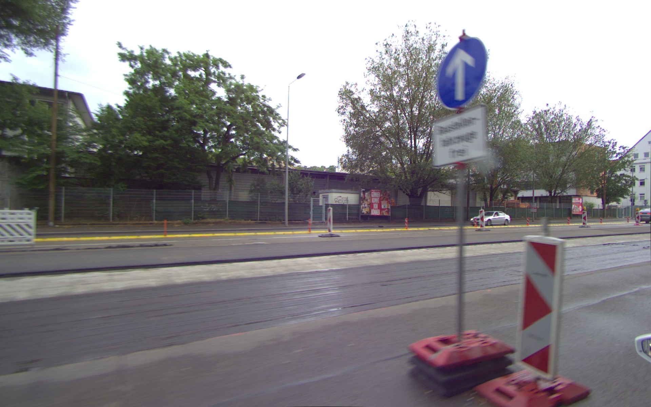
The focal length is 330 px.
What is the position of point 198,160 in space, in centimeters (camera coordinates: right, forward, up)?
(-959, 2466, 322)

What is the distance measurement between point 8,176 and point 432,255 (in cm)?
2490

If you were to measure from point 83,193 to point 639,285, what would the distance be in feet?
98.3

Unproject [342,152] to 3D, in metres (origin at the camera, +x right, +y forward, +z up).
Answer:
(1.69, 38.73, 5.99)

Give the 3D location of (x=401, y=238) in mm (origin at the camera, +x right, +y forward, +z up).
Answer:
(2824, 12769, -1202)

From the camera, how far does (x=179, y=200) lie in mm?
24107

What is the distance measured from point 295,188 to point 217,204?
705 cm

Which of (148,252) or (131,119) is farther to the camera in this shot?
(131,119)

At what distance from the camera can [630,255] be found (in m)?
10.5

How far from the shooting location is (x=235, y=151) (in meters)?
26.1

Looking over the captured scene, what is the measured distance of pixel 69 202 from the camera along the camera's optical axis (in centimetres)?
2379

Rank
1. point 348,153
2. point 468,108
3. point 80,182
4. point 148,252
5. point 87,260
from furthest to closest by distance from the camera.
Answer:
1. point 348,153
2. point 80,182
3. point 148,252
4. point 87,260
5. point 468,108

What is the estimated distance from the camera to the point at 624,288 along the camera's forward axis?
6.21 metres

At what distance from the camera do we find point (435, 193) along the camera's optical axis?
176 ft

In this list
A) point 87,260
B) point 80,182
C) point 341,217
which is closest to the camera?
point 87,260

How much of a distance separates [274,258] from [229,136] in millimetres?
22200

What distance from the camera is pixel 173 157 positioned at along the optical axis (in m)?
23.0

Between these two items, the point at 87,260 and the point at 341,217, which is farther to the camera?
the point at 341,217

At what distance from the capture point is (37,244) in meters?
10.1

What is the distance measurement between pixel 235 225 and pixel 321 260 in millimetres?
15707

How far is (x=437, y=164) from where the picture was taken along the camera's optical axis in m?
3.12

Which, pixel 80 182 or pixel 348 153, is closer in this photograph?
pixel 80 182

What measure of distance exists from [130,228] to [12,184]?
27.4 feet
